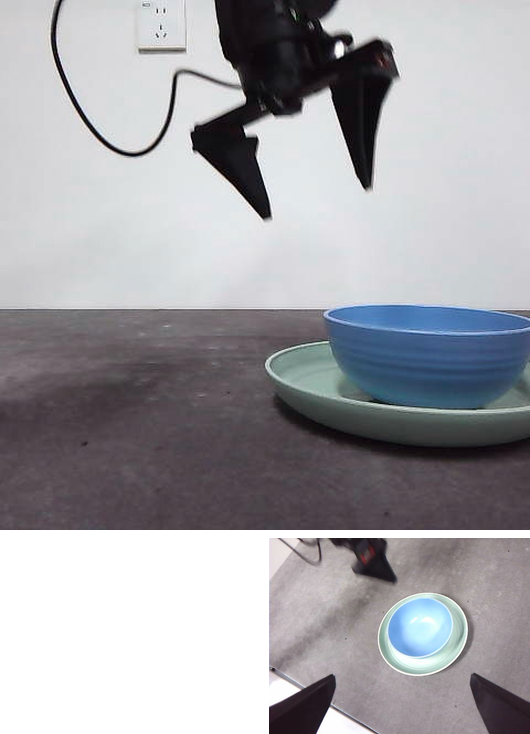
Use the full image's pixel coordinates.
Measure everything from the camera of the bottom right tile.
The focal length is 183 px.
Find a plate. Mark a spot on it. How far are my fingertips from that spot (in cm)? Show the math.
Where the fingertips would meet: at (404, 679), depth ~ 12.3 cm
Plate: at (458, 632), depth ~ 39.7 cm
Ahead = object depth - fingertip depth = 39.7 - 12.3 = 27.4 cm
Right of the fingertips ~ 12.0 cm
Down from the fingertips ~ -3.7 cm
Total distance = sqrt(ahead**2 + right**2 + down**2) = sqrt(27.4**2 + 12.0**2 + (-3.7)**2) = 30.1 cm
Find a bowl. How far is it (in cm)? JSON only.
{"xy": [420, 627], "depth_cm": 43.3}
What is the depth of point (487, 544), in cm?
47.3
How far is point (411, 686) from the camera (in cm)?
38.4
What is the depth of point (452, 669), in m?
0.374
